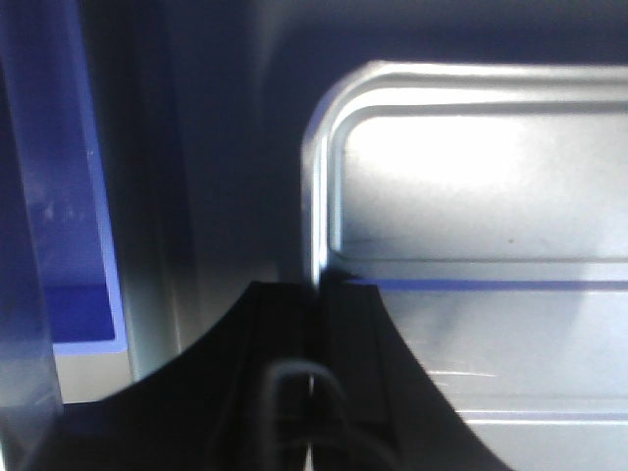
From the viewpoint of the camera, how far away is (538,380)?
14.1 cm

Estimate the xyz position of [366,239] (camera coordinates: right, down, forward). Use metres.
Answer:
(0.017, 0.007, 0.121)

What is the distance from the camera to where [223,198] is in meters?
0.138

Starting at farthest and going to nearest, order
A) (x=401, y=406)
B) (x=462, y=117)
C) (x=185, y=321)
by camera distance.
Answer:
(x=185, y=321)
(x=462, y=117)
(x=401, y=406)

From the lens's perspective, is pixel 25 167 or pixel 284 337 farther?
pixel 25 167

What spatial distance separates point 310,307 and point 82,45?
0.250ft

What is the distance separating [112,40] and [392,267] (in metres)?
0.090

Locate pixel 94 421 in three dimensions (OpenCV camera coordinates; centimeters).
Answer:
(-2.6, 2.7, 6.2)

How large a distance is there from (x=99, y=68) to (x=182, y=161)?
0.107 feet

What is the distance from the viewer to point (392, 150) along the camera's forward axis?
11.3 cm

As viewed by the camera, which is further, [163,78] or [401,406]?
[163,78]

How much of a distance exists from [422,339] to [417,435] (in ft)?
0.230

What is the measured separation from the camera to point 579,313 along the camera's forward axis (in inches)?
5.28

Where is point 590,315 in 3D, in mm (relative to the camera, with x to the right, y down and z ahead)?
(81, 29, 134)

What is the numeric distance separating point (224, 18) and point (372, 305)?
0.265ft

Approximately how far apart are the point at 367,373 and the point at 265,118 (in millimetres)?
75

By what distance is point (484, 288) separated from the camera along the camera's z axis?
0.132 metres

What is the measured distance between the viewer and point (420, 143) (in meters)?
0.113

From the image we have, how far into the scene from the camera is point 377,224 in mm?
119

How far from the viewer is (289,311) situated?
10.0 centimetres

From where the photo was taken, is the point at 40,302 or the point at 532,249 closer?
the point at 40,302

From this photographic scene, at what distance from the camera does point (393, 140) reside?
112 mm

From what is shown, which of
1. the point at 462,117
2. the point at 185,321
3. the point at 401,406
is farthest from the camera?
the point at 185,321
